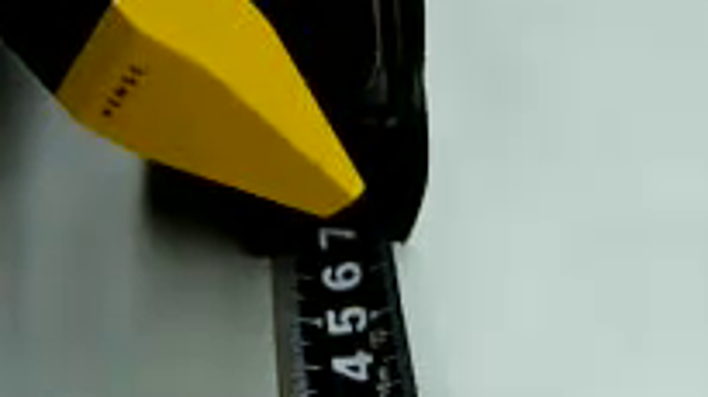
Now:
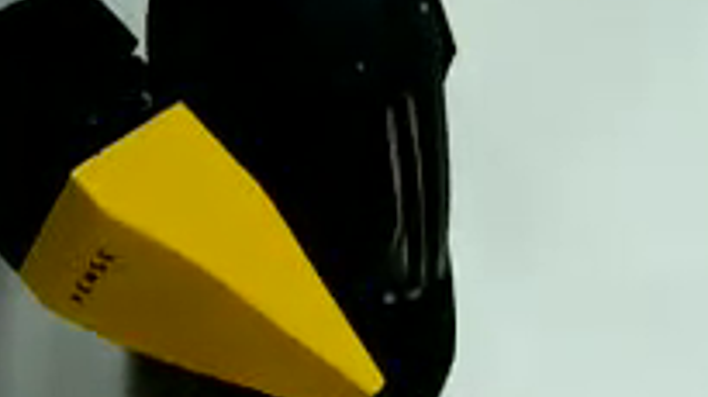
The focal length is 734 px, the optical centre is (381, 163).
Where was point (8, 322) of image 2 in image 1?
[26, 188]
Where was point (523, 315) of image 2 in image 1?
[505, 172]
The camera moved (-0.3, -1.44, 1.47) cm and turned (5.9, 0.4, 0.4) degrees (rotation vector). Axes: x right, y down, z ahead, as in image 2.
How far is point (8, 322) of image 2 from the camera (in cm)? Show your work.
Same point in image 1: (26, 188)
Lens distortion: too large to triangulate
Estimated depth ≈ 16.8 cm
